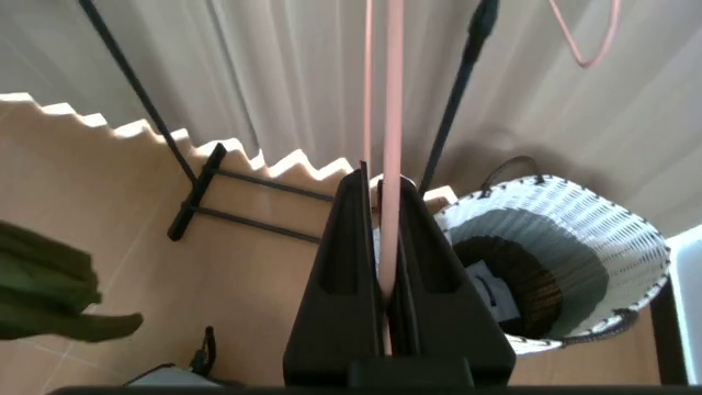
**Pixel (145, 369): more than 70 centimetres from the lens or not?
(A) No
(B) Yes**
(B)

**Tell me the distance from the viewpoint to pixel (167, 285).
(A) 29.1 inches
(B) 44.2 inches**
(B)

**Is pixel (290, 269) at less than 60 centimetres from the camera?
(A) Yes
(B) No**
(B)

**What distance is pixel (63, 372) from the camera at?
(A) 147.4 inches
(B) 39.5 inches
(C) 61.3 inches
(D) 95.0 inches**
(B)

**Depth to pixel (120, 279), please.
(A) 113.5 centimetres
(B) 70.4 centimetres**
(A)

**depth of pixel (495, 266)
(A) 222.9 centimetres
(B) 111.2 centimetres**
(B)

